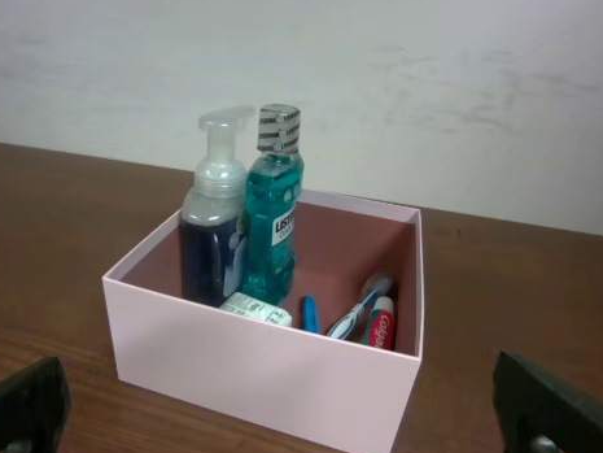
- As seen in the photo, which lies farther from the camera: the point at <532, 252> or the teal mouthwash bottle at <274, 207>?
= point at <532, 252>
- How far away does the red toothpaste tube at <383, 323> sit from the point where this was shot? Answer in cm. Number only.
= 35.5
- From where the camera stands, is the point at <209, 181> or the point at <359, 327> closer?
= point at <209, 181>
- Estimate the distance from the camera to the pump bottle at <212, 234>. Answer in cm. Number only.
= 32.3
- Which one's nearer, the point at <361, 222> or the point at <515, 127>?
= point at <361, 222>
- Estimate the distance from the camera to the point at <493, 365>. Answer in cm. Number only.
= 35.6
